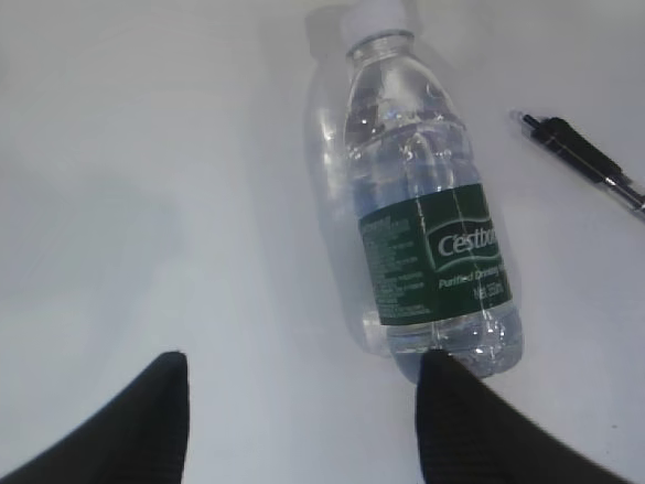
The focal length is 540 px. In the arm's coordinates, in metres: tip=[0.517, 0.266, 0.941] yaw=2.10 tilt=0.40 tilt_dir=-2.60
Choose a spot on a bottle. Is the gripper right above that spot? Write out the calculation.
Bottle: at (426, 225)
Going straight down, the gripper lands at: (299, 315)
Offset right in the image ≈ 0.054 m
Offset up in the image ≈ 0.045 m
Image right, in the arm's axes = (cos(yaw), sin(yaw)) = (cos(2.10), sin(2.10)) = (-0.505, 0.863)
Image up, in the arm's axes = (-sin(yaw), cos(yaw)) = (-0.863, -0.505)
Move = offset right × image right + offset up × image up = 0.054 × (-0.505, 0.863) + 0.045 × (-0.863, -0.505) = (-0.066, 0.024) m
New position = tip + move = (0.517, 0.266) + (-0.066, 0.024) = (0.451, 0.290) m
Length of the move = √((-0.066)² + 0.024²) = 0.070 m
Lined up (within 0.02 m)? 0.070 ≥ 0.02, so no
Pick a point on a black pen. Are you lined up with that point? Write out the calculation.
Black pen: at (552, 132)
Going straight down, the gripper lands at: (299, 315)
Offset right in the image ≈ 0.130 m
Offset up in the image ≈ 0.096 m
Image right, in the arm's axes = (cos(yaw), sin(yaw)) = (cos(2.10), sin(2.10)) = (-0.505, 0.863)
Image up, in the arm's axes = (-sin(yaw), cos(yaw)) = (-0.863, -0.505)
Move = offset right × image right + offset up × image up = 0.130 × (-0.505, 0.863) + 0.096 × (-0.863, -0.505) = (-0.148, 0.064) m
New position = tip + move = (0.517, 0.266) + (-0.148, 0.064) = (0.369, 0.330) m
Length of the move = √((-0.148)² + 0.064²) = 0.161 m
Lined up (within 0.02 m)? 0.161 ≥ 0.02, so no
